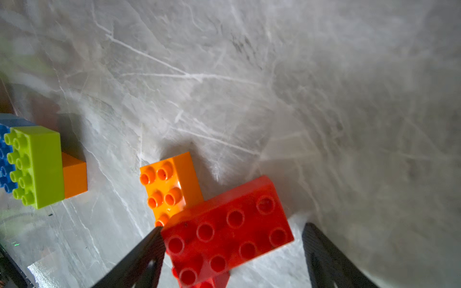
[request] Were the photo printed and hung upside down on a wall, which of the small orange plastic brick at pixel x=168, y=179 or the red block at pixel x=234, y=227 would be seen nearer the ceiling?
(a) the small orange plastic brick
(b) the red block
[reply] (b)
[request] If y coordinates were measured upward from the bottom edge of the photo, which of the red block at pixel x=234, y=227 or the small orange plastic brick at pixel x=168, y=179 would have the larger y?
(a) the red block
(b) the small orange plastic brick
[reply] (b)
